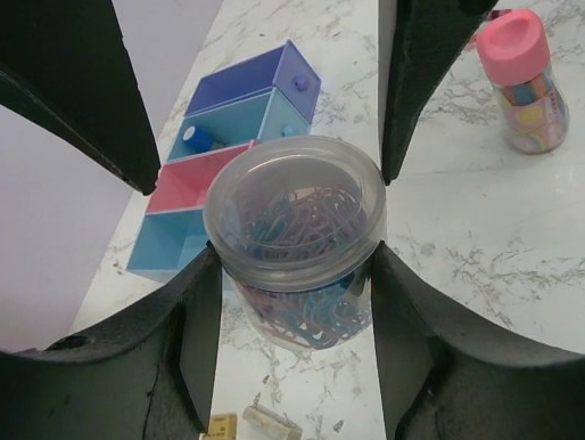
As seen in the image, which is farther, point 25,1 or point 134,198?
point 134,198

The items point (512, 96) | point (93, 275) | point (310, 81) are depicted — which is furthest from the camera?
point (93, 275)

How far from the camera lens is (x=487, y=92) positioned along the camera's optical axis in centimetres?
42.5

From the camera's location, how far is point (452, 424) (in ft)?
0.238

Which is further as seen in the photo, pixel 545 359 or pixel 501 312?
pixel 501 312

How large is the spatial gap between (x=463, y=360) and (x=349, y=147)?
0.098 meters

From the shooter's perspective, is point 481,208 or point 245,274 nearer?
point 245,274

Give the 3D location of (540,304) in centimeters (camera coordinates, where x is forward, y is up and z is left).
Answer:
(32.0, -6.2, -18.0)

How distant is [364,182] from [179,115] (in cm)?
70.3

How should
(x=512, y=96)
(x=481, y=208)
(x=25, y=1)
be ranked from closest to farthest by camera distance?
(x=25, y=1), (x=512, y=96), (x=481, y=208)

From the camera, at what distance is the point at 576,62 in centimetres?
38.3

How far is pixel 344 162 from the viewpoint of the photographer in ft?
0.497

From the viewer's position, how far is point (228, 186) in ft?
0.510

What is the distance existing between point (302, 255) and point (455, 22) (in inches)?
2.95

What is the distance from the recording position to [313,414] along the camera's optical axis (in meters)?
0.388

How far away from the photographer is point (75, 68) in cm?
11.4

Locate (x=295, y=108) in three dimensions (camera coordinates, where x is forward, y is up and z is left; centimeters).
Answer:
(53.6, 13.5, -0.4)

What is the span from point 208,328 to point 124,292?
1.847 feet

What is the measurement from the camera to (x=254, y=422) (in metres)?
0.416

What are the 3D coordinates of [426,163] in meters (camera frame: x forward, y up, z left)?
(0.432, 0.055, -0.131)

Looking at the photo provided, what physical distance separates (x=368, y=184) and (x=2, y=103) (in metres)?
0.101

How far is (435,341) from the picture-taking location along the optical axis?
8.1 cm

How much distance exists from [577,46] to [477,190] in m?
0.164
